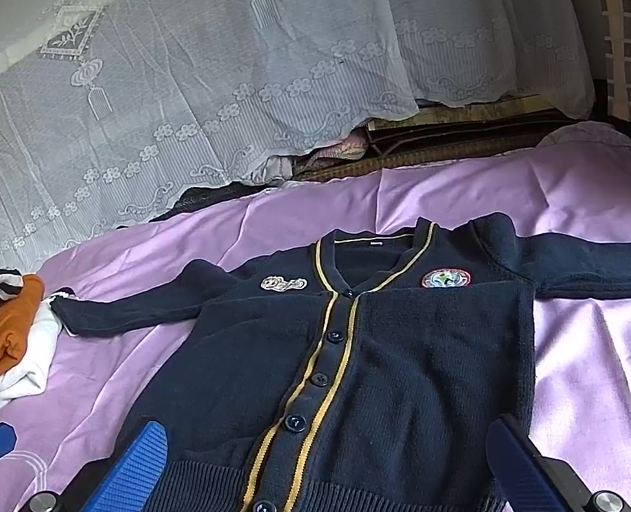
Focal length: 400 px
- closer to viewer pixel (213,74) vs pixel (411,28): Pixel (411,28).
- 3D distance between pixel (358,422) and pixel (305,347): 11.6 cm.
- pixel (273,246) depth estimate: 60.8 cm.
